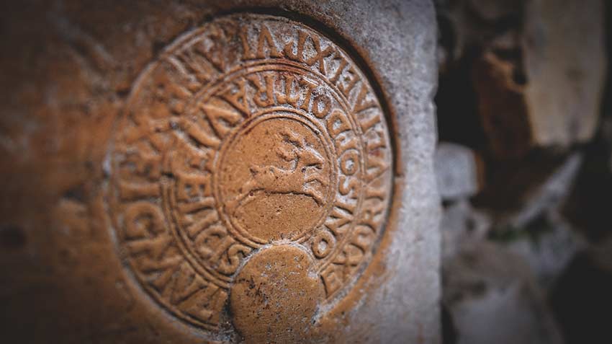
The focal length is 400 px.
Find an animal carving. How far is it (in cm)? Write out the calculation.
Location: (288, 177)
Edges: (225, 203), (322, 156)
Apparent span = sqrt((322 - 225)^2 + (203 - 156)^2) = 108 px
Physical span: about 10.8 cm
Distance from the camera = focal length * physical span / apparent span = 400 * 10.8 / 108 = 40.0 cm
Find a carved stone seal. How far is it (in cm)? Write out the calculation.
Location: (250, 174)
Edges: (220, 330), (276, 16)
Apparent span = sqrt((276 - 220)^2 + (330 - 16)^2) = 319 px
Physical span: about 29.9 cm
Distance from the camera = focal length * physical span / apparent span = 400 * 29.9 / 319 = 37.5 cm
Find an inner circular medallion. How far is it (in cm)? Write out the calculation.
Location: (275, 178)
Edges: (263, 241), (286, 113)
Apparent span = sqrt((286 - 263)^2 + (241 - 113)^2) = 130 px
Physical span: about 12.8 cm
Distance from the camera = focal length * physical span / apparent span = 400 * 12.8 / 130 = 39.4 cm
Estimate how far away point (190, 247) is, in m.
0.347
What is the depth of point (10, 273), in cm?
28.4
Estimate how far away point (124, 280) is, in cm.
32.2
